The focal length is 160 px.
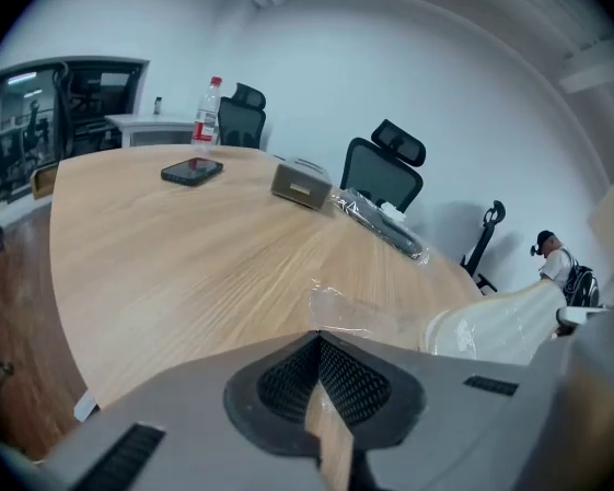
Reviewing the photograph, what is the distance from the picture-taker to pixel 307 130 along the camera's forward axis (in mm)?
1379

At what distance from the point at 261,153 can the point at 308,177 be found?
55.1cm

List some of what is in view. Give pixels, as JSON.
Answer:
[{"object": "slipper", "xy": [498, 319]}]

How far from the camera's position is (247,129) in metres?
1.253

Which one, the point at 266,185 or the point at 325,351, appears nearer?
the point at 325,351

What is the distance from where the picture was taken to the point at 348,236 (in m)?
0.325

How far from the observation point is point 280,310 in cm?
14.2

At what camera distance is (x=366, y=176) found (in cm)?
89.3

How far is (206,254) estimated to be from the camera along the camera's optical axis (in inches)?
6.23

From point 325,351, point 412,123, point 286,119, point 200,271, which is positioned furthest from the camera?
point 286,119

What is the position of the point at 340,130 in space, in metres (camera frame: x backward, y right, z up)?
(-1.277, 0.286, 1.011)

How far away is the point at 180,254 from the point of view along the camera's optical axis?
0.144 metres

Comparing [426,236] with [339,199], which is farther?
[426,236]

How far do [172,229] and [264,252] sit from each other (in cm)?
11.4

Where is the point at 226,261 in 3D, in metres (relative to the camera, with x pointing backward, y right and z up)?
(-0.162, -0.084, -0.016)

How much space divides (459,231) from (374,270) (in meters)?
1.548

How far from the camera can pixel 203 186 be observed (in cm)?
27.0

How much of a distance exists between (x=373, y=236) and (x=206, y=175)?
0.392 metres
